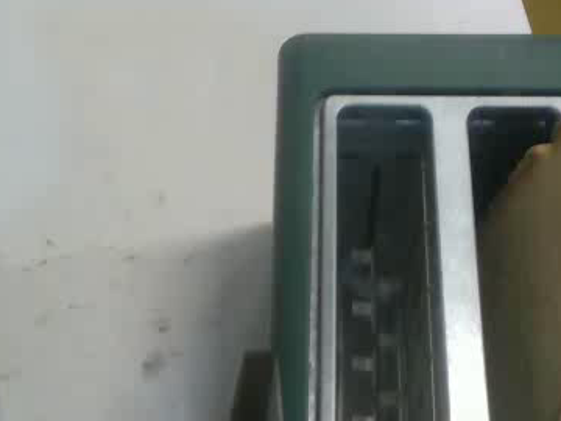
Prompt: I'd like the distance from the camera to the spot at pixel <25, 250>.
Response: Close to 50.4 centimeters.

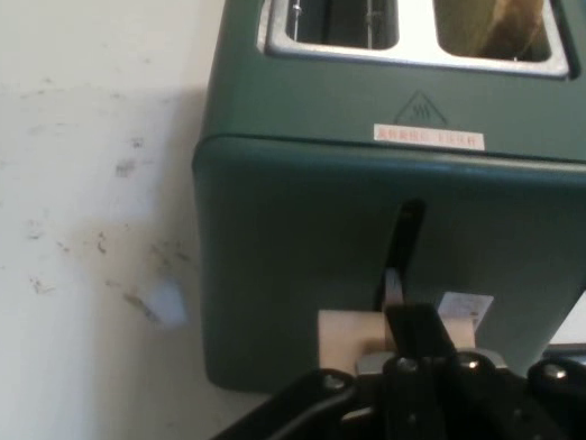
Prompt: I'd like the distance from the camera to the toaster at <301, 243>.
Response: Close to 20.8 centimeters.

